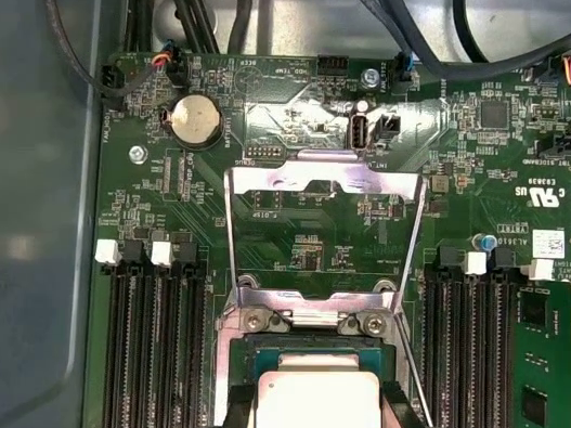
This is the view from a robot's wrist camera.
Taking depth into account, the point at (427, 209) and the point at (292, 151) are 2.4 in apart.
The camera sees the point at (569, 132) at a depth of 6.9 in.
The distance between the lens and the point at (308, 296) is 6.5 in.
